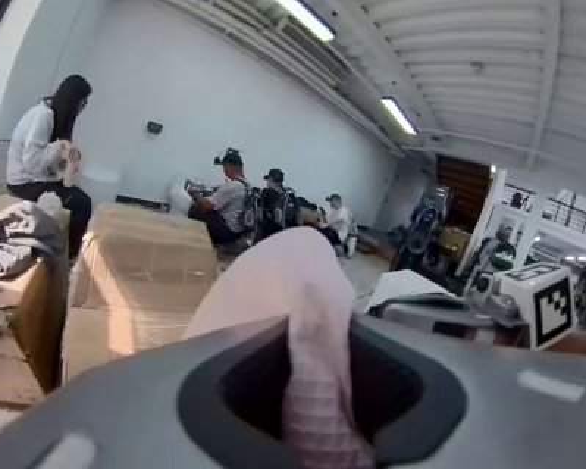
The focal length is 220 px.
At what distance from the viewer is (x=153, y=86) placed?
2.00m

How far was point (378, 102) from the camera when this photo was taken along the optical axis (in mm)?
3114

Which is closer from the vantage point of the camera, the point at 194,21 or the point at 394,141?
the point at 194,21

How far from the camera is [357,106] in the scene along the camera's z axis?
11.383 ft

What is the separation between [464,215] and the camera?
13.593 ft

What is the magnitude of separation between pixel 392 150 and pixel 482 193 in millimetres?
2230

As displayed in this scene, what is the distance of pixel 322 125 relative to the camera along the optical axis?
3.52 metres

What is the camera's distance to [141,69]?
6.020ft

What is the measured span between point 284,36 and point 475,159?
3.67m

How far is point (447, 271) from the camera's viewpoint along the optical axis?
11.766 feet

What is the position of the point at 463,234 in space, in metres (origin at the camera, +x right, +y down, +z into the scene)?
(3.171, 0.071, 3.483)

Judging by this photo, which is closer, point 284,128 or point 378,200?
point 284,128

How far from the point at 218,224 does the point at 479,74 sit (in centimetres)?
316.9

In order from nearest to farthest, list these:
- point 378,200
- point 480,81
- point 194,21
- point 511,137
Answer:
point 480,81 < point 194,21 < point 511,137 < point 378,200

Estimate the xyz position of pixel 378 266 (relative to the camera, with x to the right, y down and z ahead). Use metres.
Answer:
(1.454, 0.577, 3.644)

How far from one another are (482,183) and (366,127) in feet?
9.16

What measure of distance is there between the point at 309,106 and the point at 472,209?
13.516ft

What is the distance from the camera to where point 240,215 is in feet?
6.72

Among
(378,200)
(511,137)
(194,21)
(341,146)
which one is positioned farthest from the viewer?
(378,200)

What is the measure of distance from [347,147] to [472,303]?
14.143 ft

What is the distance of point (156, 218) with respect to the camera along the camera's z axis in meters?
0.92

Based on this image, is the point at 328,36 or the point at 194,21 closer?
the point at 328,36

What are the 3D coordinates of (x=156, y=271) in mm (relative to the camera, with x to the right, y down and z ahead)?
(-511, 146, 771)
